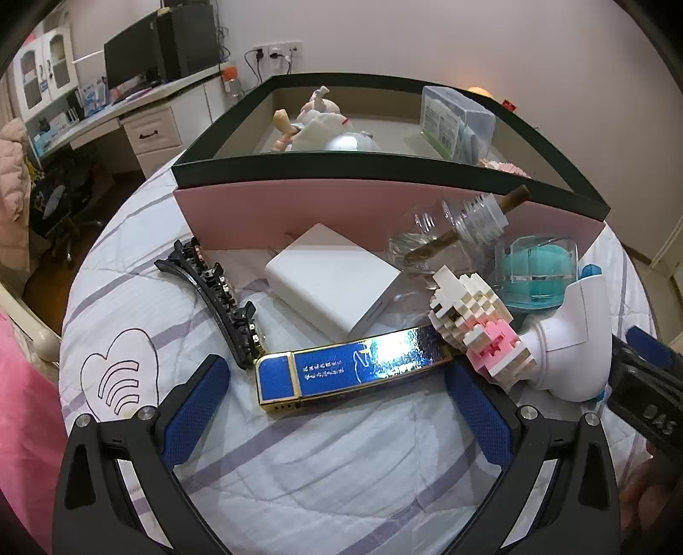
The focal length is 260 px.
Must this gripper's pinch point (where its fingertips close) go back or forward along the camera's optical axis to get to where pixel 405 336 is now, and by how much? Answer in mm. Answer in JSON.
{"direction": "back", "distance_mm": 30}

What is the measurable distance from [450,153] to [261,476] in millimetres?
254

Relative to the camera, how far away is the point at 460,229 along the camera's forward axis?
0.317 ft

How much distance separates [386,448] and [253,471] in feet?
0.170

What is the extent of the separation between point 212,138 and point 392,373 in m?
0.168

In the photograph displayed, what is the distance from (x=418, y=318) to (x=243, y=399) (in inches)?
3.41

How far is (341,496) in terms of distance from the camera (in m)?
0.073

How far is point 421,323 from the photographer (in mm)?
119

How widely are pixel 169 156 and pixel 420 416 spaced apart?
3.895 feet

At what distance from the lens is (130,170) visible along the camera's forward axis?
1533 millimetres

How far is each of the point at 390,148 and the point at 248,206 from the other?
0.514 feet

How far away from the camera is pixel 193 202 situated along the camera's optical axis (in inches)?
4.66

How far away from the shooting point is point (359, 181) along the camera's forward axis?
11.0cm

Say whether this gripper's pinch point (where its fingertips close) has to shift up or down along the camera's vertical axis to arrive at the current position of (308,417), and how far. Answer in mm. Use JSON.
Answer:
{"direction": "down", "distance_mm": 18}

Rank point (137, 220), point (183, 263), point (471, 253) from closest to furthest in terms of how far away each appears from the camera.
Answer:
point (471, 253)
point (183, 263)
point (137, 220)

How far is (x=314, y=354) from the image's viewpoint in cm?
9.4

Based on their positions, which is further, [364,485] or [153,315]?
[153,315]

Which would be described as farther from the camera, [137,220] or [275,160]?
[137,220]

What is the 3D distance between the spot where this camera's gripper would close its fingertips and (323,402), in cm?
3.7

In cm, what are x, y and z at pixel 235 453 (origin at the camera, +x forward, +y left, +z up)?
(8.1, 3.9, -6.7)

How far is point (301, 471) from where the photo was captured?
3.12 inches

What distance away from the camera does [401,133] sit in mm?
241

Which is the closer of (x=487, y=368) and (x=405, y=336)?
(x=487, y=368)

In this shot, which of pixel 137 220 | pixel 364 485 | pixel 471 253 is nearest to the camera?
pixel 364 485

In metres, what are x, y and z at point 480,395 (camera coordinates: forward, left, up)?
(0.075, -0.050, -0.040)

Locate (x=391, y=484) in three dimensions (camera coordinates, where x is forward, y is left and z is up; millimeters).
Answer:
(76, -21, -77)

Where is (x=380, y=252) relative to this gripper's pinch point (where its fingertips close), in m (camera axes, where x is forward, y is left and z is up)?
(0.013, -0.025, 0.051)
